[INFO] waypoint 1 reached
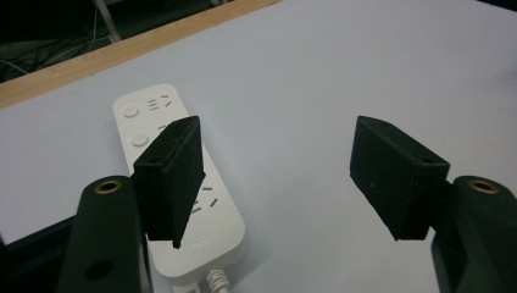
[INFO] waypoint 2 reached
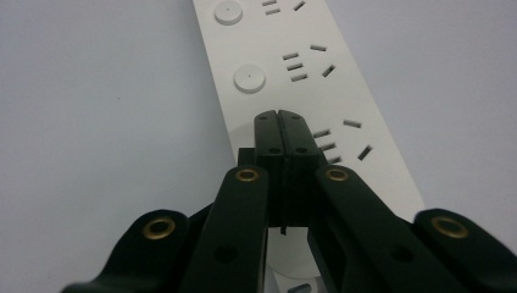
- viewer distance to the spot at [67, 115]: 16.3 centimeters
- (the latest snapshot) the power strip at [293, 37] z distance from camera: 13.6 centimeters
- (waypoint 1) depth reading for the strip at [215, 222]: 19.7 centimeters
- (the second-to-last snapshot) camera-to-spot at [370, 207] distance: 23.4 centimeters
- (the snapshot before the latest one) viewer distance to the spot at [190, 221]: 19.7 centimeters
